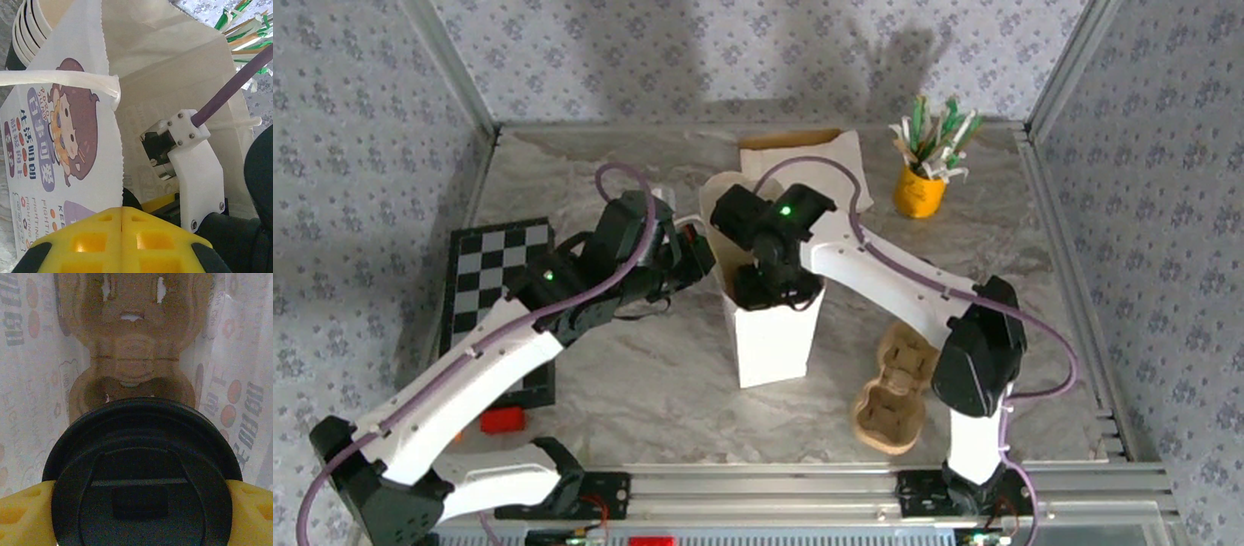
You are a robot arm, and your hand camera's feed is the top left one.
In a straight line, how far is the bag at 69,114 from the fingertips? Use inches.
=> 2.7in
